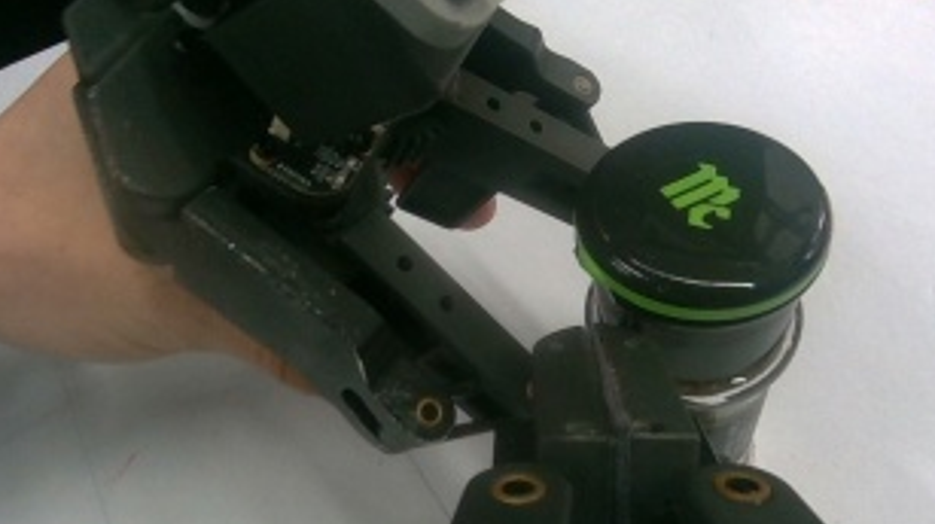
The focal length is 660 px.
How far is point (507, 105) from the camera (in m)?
0.136
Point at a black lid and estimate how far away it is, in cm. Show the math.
Pixel: (702, 214)
Endpoints: (577, 222), (829, 222)
Span in the image = 829 - 577 = 252 px
Real span ~ 3.9 cm
Distance = focal length * real span / span in the image = 660 * 3.9 / 252 = 10.2 cm
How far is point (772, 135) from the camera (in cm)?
25.8
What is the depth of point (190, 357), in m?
0.240
